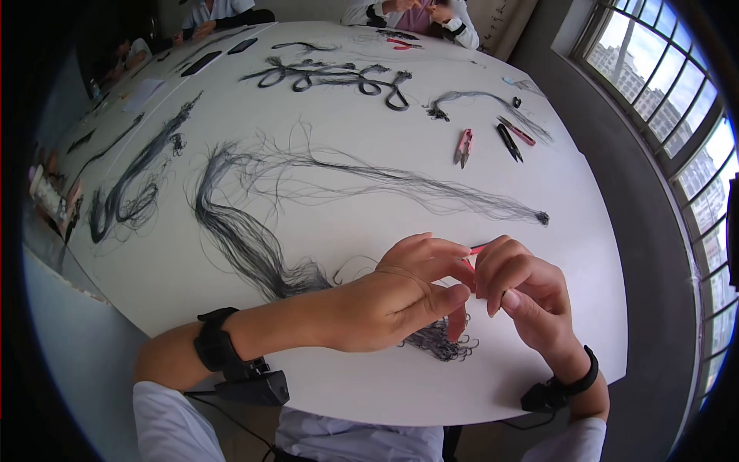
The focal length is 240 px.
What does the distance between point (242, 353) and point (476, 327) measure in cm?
23.4

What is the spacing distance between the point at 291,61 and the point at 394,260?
0.59 meters

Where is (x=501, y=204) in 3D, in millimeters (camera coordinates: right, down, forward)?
(174, -44, 323)

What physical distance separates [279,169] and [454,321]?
0.895 ft

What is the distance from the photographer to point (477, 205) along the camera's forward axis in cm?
31.2

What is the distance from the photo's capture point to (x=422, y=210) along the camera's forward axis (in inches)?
11.50

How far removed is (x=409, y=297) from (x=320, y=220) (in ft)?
0.52

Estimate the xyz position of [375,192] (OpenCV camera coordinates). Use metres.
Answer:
(-0.013, -0.051, 0.293)

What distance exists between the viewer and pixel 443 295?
14.3cm

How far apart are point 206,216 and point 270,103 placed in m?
0.24

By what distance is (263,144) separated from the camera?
30.2cm

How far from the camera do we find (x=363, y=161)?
0.31 meters

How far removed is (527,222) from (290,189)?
1.132 feet

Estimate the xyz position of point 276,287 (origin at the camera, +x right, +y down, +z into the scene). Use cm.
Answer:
(-11.4, 5.6, 22.4)

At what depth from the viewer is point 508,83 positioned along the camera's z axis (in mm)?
603

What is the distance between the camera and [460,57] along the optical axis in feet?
2.08

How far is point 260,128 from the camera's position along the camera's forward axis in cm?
31.7

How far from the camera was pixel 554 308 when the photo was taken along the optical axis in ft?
0.44
